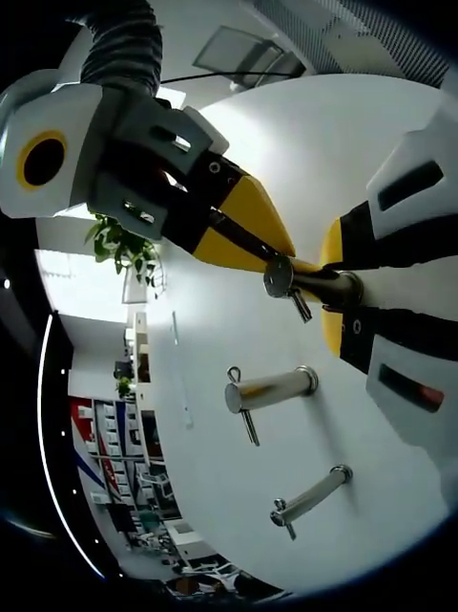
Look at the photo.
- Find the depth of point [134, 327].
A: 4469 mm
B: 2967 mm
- B
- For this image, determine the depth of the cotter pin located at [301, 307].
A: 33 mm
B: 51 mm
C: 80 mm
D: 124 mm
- C
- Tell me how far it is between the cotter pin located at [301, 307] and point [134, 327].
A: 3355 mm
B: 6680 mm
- A
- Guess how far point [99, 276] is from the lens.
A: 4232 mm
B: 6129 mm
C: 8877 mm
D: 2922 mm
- D
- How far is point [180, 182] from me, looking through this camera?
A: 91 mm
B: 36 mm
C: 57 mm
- A
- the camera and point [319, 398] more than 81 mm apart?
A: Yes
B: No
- A
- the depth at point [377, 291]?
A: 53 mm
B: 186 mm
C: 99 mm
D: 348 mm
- C
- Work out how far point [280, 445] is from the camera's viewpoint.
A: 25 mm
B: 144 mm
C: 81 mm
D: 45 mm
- B
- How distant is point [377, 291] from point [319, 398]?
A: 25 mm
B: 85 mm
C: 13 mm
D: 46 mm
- B
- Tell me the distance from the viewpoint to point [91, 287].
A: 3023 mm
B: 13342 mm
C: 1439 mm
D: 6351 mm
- A
